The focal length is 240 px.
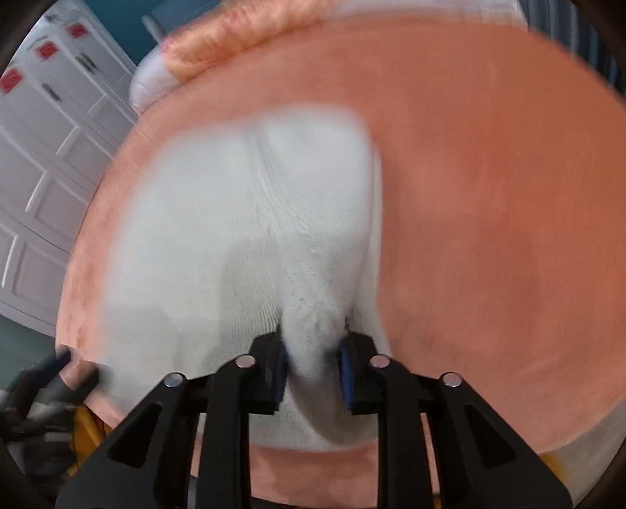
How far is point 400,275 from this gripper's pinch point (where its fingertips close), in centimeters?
6.2

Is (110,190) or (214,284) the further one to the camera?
(110,190)

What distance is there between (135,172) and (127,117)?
151.8 cm

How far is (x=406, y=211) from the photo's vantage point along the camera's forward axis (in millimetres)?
163

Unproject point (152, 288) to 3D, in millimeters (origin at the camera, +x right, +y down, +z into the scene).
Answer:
(-184, 39, 233)

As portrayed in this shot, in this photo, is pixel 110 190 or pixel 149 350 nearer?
pixel 149 350

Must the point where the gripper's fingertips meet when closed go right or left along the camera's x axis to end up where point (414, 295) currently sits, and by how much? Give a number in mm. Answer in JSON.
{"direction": "right", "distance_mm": 62}

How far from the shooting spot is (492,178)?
0.480ft

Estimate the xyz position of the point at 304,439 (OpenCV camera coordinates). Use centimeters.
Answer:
(-0.4, 10.8, 11.2)

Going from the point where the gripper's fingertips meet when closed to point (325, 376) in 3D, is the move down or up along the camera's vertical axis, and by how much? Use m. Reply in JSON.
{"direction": "down", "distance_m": 0.020}

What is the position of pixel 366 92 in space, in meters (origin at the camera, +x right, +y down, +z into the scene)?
(0.067, -0.202, 0.247)

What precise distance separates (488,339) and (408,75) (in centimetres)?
32.0

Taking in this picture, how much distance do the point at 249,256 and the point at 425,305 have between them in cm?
13.3

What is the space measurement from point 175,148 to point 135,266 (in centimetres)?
25.7

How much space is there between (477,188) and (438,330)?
0.11 m

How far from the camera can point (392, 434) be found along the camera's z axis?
0.05 m

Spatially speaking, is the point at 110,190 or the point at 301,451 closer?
the point at 301,451

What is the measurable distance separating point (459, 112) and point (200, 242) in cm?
29.9

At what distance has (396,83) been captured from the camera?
0.24 meters

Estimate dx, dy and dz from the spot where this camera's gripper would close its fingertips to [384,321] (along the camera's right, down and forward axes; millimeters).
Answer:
(43, 4, 9)

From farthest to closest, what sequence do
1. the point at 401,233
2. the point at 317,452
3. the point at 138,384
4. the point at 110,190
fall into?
the point at 110,190
the point at 138,384
the point at 401,233
the point at 317,452

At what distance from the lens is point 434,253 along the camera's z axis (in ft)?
0.47

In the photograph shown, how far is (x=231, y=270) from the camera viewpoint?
192 mm

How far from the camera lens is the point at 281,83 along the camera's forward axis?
344mm

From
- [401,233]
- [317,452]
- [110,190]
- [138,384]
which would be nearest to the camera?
[317,452]

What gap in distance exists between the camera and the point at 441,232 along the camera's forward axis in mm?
147

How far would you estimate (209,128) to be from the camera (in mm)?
361
